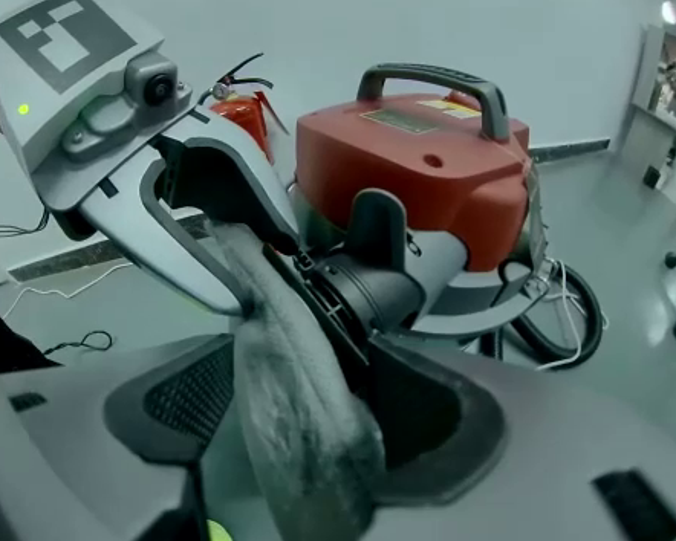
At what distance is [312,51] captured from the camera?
1.220 feet

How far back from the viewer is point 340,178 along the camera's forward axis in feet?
0.47

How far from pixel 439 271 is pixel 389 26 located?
24.09 inches

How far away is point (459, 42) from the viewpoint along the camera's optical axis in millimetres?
423

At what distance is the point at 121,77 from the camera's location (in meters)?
0.05

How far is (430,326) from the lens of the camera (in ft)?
0.60

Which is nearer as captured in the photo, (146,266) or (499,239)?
(146,266)

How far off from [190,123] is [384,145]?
0.12 metres

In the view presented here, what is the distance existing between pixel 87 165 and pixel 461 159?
0.20m

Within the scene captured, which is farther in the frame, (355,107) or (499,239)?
(355,107)

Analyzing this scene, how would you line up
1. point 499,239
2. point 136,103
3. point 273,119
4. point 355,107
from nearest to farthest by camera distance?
point 136,103 → point 499,239 → point 355,107 → point 273,119

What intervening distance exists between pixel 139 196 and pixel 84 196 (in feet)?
0.09

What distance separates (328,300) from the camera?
124mm

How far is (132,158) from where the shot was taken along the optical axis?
75mm

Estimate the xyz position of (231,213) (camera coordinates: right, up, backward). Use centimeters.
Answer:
(-7.0, 3.7, -13.8)

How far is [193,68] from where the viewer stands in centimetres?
31.4

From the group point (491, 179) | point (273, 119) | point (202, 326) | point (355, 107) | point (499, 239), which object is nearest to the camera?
point (491, 179)

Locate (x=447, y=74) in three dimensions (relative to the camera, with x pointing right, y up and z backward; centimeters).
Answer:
(9.0, 14.1, -13.1)

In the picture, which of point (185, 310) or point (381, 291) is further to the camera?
point (185, 310)

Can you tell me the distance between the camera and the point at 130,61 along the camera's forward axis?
0.163ft

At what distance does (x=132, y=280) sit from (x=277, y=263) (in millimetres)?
781

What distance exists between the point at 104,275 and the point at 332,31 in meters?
1.05

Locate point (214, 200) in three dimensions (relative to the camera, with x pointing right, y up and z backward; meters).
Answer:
(-0.083, 0.045, -0.136)
